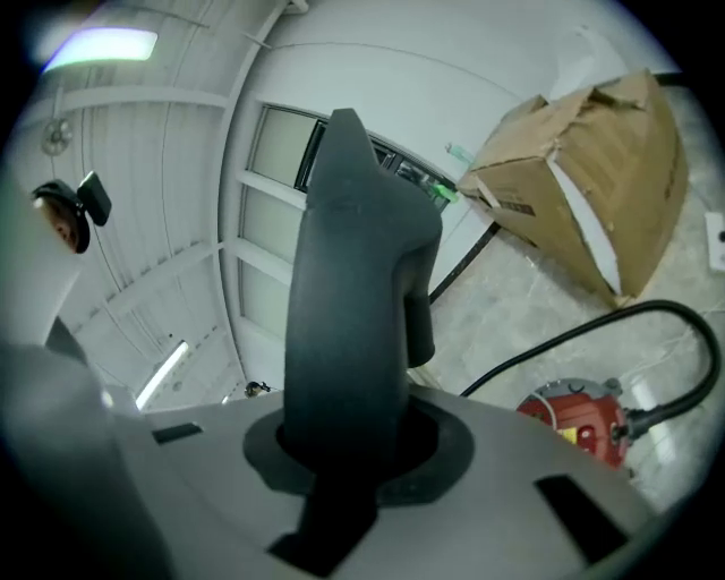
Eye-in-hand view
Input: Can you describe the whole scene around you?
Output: A dark, upright part rises from a grey surface in the middle of your fisheye view. To the right, a battered cardboard box and a red object with a black hose sit on a pale, shiny floor. Behind them are white walls with window panels, and bright lights hang from a white ceiling on the left.
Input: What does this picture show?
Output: It's a wide, rounded view of a room with a pale floor, where a dark upright part stands in front of the camera and a cardboard box and a red object with a black hose are off to the right.
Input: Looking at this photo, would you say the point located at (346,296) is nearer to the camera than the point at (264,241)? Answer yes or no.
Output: yes
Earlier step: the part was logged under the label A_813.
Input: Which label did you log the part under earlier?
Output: A_813
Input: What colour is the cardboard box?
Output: The cardboard box is brown.
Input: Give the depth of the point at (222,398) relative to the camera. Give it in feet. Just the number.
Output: 11.2
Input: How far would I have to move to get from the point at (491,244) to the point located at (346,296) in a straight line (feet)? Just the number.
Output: 5.4
